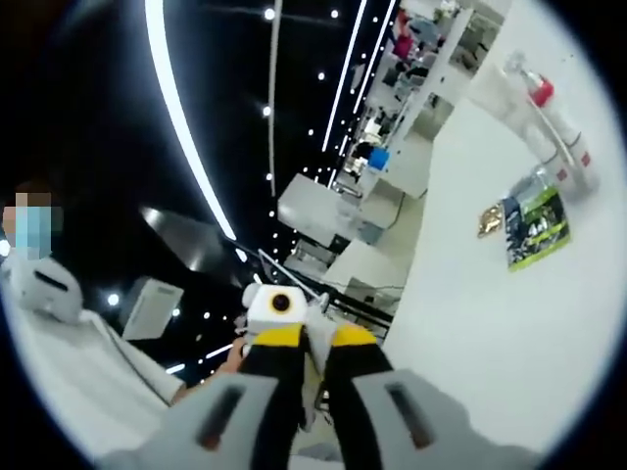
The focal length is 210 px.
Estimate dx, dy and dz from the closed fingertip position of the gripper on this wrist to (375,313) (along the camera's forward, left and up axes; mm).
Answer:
(678, -250, -293)

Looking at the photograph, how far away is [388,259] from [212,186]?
2.254m

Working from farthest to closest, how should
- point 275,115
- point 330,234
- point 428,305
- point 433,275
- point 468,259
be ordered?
point 330,234, point 275,115, point 433,275, point 428,305, point 468,259

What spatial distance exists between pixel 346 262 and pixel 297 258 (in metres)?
3.361

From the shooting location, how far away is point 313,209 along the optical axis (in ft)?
14.522

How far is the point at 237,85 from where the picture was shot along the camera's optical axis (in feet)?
6.542

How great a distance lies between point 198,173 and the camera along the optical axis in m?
1.938

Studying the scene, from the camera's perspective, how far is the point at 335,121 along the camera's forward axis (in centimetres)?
477.8

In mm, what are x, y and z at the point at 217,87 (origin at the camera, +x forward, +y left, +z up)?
(1760, 1148, 1704)

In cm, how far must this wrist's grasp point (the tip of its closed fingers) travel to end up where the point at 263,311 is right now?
12.4

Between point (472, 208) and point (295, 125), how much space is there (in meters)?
4.197

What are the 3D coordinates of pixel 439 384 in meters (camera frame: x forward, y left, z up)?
(0.199, -0.185, -0.226)

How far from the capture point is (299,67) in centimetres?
270.3

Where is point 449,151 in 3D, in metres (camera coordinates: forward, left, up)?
(0.608, -0.506, 0.307)

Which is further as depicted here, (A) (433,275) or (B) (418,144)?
(B) (418,144)

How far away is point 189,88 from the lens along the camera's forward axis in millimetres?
1454

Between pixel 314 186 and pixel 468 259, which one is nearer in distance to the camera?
pixel 468 259

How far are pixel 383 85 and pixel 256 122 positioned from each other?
3.455 metres

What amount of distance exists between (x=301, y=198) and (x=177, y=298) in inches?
126.31

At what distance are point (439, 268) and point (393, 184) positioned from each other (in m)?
2.650

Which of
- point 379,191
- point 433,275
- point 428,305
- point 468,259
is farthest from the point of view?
point 379,191

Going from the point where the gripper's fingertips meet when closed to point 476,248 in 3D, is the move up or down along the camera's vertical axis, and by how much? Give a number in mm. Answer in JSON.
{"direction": "up", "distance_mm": 26}

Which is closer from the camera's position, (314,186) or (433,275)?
(433,275)

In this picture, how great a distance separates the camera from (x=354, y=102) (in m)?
4.570

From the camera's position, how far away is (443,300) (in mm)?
325

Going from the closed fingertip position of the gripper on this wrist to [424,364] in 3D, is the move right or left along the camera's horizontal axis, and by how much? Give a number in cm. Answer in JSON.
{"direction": "right", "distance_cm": 17.9}

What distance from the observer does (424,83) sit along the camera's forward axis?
2.234 metres
